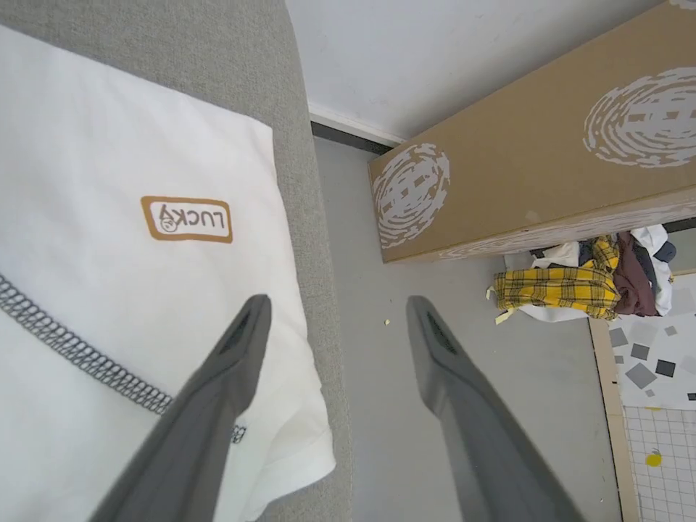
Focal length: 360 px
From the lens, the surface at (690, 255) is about 1455 mm away.
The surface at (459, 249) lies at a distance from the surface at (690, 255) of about 1418 mm.
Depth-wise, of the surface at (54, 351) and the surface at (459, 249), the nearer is the surface at (54, 351).
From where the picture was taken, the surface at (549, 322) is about 1199 mm away.
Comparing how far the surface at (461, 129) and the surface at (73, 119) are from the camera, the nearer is the surface at (73, 119).
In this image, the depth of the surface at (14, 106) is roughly 120 mm.
